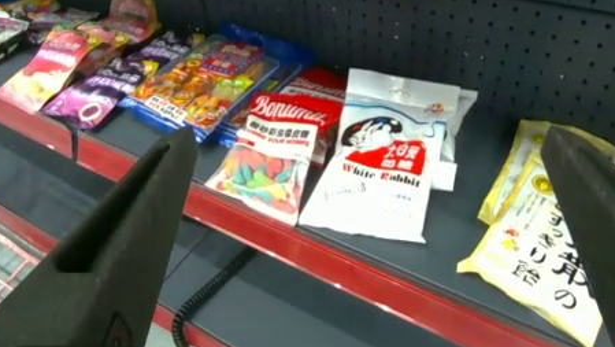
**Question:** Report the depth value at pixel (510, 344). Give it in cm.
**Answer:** 41.3 cm

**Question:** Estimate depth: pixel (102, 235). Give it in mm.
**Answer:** 90 mm

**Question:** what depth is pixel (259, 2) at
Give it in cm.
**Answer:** 70.3 cm

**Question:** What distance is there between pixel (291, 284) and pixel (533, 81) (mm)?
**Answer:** 573 mm

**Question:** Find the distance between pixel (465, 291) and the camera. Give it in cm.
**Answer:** 42.6 cm

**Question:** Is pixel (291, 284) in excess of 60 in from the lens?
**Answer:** no

